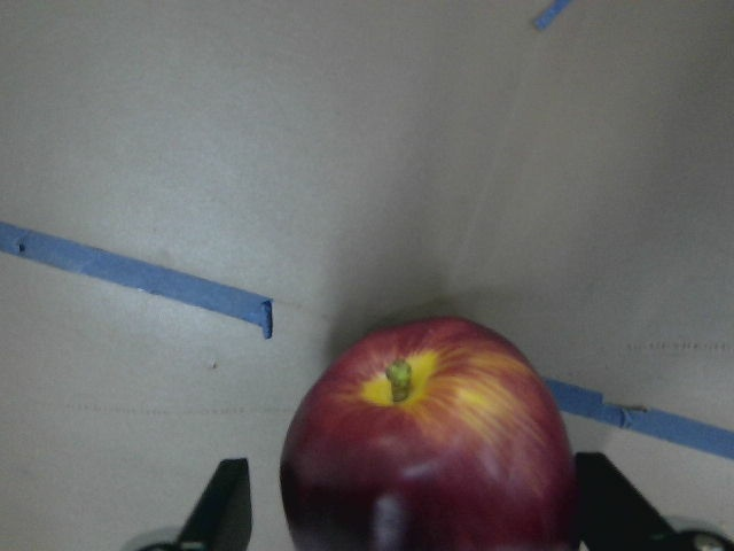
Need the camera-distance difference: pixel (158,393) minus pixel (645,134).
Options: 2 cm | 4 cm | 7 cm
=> 4 cm
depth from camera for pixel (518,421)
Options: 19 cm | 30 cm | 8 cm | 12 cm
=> 12 cm
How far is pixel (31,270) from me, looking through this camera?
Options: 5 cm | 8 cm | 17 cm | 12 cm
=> 17 cm
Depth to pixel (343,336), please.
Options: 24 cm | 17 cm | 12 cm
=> 17 cm
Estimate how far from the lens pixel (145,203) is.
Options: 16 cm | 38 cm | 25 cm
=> 16 cm
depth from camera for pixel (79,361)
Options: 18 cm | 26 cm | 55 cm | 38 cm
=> 18 cm
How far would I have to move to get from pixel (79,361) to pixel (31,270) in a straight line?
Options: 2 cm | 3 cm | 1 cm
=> 3 cm
